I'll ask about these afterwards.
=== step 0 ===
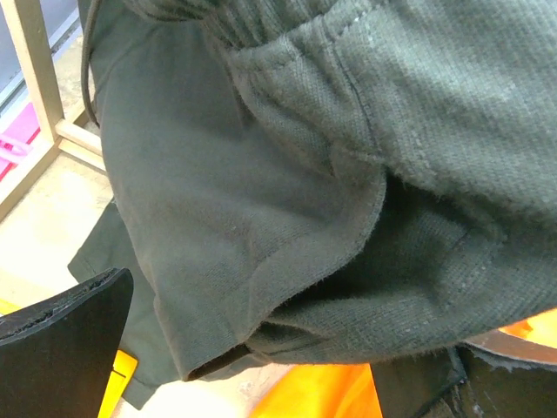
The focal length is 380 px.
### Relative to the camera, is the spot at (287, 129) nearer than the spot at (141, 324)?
yep

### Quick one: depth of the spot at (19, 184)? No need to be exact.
352 mm

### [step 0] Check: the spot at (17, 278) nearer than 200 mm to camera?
nope

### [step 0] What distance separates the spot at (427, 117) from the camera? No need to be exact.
63 mm

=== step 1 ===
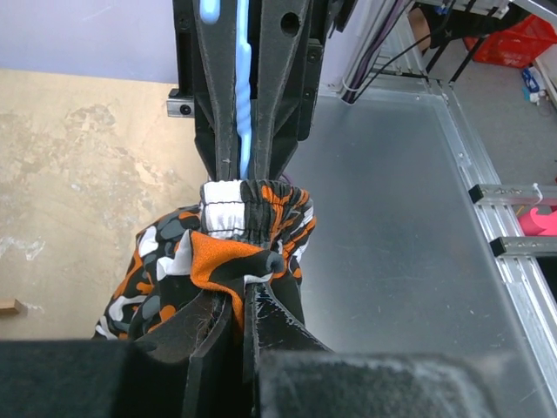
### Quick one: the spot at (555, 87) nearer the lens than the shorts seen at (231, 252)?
nope

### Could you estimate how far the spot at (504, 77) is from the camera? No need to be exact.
2567 mm

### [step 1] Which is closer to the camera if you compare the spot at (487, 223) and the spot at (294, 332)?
the spot at (294, 332)

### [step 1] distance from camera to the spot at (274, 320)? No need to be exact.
89 mm

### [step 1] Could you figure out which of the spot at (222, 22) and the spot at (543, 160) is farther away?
the spot at (543, 160)

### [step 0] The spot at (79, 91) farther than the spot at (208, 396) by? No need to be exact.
72 mm

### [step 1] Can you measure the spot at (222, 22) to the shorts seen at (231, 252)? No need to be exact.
87 mm

